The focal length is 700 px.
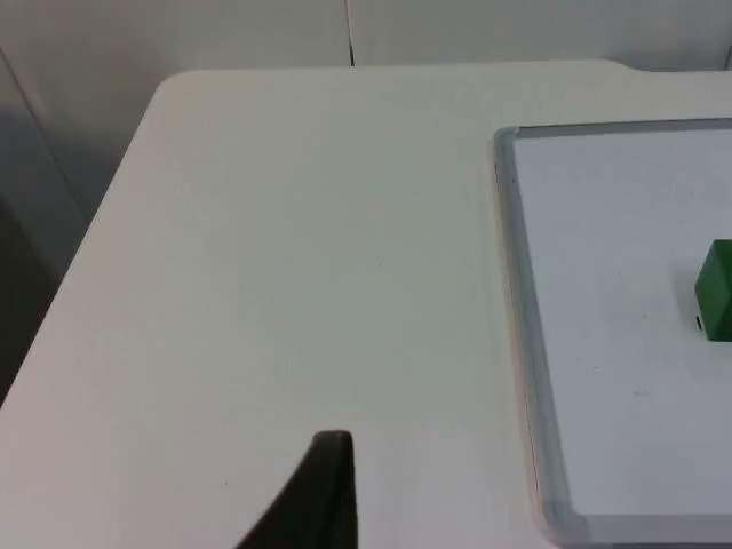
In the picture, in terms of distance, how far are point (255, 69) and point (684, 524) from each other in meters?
0.609

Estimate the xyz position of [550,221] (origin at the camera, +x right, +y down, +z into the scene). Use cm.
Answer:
(14.7, -5.4, 57.6)

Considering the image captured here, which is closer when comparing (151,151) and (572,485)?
(572,485)

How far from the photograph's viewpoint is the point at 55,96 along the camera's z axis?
80.3 centimetres

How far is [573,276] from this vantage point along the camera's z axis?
1.748 ft

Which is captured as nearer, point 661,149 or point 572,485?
point 572,485

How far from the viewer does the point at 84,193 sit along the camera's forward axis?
914 millimetres

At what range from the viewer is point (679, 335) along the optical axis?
0.488 meters

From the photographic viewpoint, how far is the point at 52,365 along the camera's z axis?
50.8cm

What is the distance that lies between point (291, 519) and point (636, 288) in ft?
1.569

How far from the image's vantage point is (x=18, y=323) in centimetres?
109.9

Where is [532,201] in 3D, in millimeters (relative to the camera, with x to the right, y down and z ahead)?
(136, -72, 592)

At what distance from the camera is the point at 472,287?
0.534 m

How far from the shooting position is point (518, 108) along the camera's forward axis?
690mm

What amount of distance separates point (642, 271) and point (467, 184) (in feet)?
0.547

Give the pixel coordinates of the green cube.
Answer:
[716,292]

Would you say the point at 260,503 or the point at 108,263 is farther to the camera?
the point at 108,263

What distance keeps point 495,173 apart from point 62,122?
524 mm
